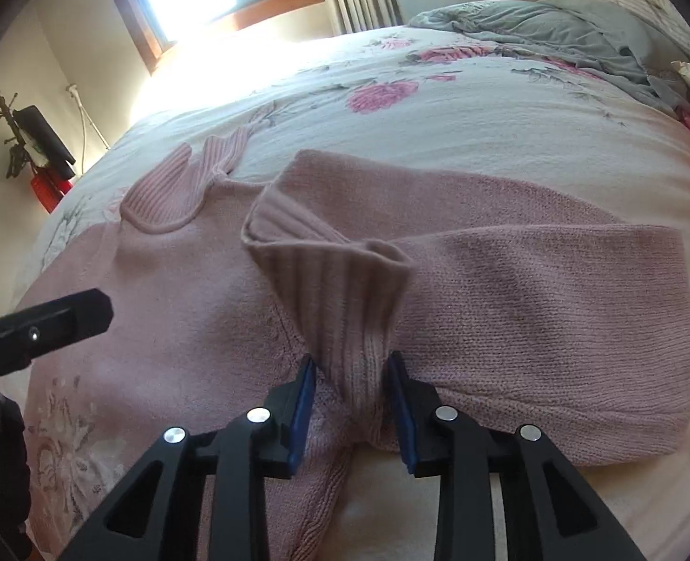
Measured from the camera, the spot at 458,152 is 16.9 cm away.
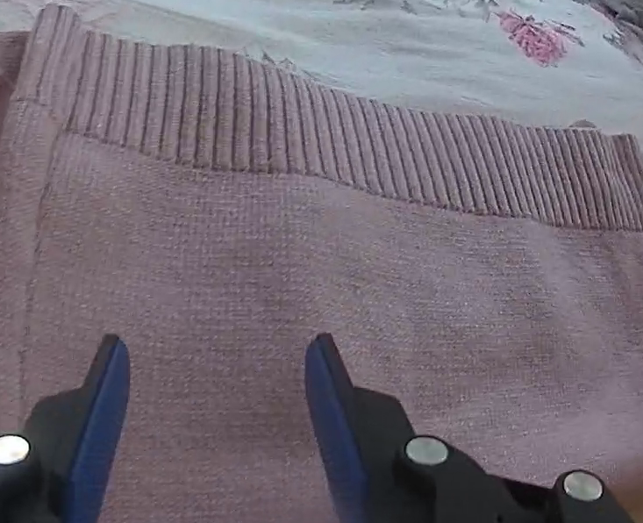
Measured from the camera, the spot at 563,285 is 30.4 cm away.
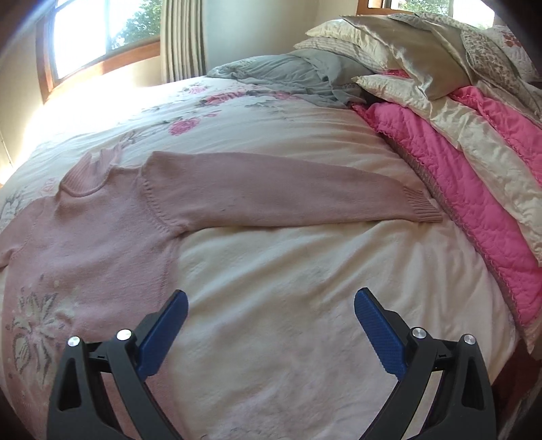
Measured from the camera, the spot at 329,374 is 17.4 cm away.
